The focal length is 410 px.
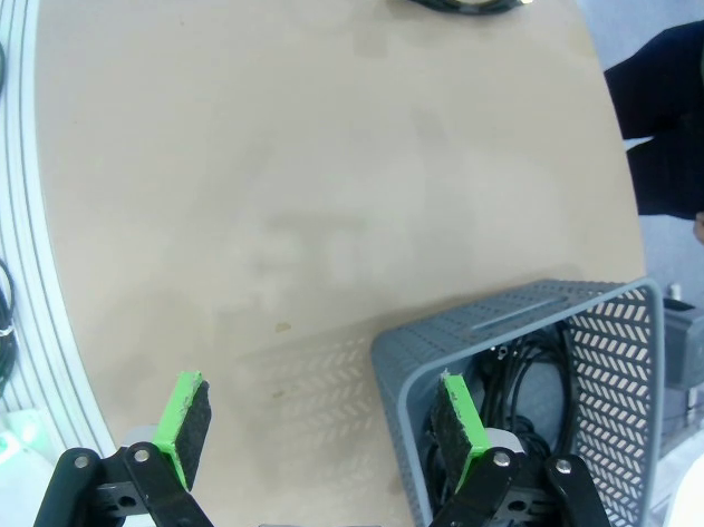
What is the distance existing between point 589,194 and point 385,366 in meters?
0.28

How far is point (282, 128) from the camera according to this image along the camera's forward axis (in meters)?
0.32

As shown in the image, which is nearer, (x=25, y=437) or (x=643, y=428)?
(x=643, y=428)

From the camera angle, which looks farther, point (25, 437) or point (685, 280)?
point (685, 280)

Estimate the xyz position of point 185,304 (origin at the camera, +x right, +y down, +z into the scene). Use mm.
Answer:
(-139, 34, 318)

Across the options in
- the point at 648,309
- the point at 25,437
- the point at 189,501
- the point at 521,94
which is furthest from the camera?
the point at 25,437

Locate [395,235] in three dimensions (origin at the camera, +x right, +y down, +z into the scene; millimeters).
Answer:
(37, -24, 341)

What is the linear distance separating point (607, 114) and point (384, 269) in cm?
31.5

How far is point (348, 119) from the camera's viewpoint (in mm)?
331

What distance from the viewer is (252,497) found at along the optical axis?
33.2 centimetres

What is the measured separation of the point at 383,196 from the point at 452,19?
0.649 feet

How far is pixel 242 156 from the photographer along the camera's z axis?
0.32 metres

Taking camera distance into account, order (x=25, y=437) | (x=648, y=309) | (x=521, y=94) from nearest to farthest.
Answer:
1. (x=648, y=309)
2. (x=521, y=94)
3. (x=25, y=437)

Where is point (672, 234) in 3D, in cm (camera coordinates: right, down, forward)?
(140.7, -13.5, 138.5)

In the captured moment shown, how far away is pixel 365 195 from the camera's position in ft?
1.10

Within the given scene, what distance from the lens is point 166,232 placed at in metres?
0.31

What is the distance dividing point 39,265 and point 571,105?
552 millimetres

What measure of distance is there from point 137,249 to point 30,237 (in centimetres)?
13.1

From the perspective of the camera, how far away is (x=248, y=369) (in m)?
0.33

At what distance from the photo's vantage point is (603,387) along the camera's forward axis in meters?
0.33

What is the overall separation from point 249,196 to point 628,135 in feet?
2.60

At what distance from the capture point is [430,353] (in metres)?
0.24

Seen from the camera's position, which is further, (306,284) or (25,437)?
(25,437)
